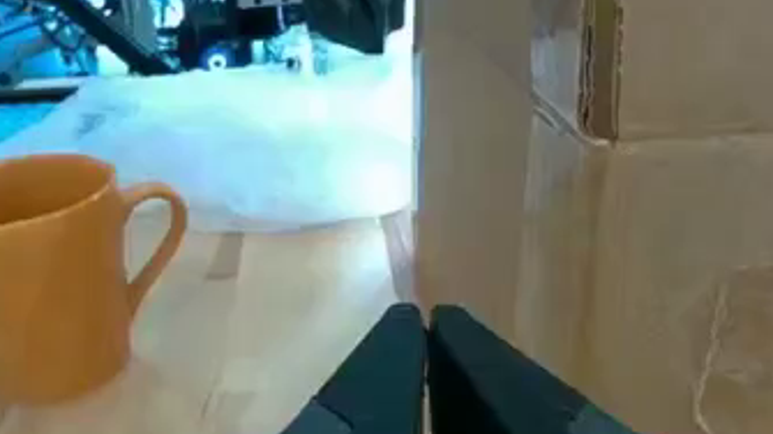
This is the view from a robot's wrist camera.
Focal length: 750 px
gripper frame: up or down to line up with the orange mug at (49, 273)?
Down.
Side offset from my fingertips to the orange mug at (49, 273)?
Left: 14.6 centimetres.
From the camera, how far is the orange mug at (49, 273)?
31.5 centimetres.
